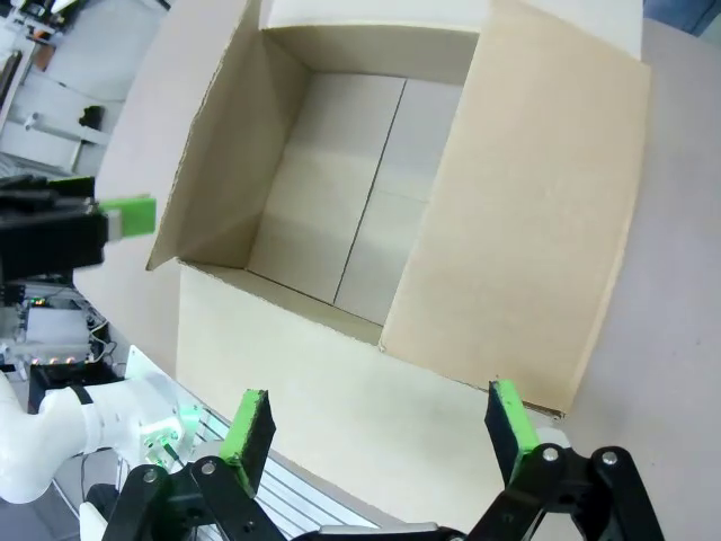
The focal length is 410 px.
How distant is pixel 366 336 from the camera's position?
302 mm

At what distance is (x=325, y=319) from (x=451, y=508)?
17.4 centimetres

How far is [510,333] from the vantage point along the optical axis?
0.215 metres

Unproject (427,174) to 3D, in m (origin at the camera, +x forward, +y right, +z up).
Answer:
(0.368, 0.062, 0.099)

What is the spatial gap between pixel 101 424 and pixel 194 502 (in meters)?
0.602

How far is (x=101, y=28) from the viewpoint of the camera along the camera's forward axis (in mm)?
2470

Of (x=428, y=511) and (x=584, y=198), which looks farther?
(x=428, y=511)

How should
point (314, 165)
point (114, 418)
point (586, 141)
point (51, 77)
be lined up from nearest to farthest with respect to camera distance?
point (586, 141)
point (314, 165)
point (114, 418)
point (51, 77)

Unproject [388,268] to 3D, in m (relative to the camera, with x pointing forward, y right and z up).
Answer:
(0.378, 0.025, 0.011)

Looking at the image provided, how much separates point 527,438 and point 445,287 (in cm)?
12.3

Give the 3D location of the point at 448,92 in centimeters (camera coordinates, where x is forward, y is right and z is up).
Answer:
(36.3, 8.6, 18.3)

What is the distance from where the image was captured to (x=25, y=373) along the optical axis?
158.9cm

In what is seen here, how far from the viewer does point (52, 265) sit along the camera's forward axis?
0.145 metres

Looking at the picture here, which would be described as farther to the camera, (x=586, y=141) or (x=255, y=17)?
(x=255, y=17)

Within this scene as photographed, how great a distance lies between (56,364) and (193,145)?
80.15 inches

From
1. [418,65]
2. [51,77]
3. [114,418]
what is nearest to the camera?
[418,65]

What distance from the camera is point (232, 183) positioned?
38.3cm

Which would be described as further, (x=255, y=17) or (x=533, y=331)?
(x=255, y=17)

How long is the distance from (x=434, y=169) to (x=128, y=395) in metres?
0.609

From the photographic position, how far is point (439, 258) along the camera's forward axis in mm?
217

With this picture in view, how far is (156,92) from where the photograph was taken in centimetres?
57.0

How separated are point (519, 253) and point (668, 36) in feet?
1.065

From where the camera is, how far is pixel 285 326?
30.5 cm
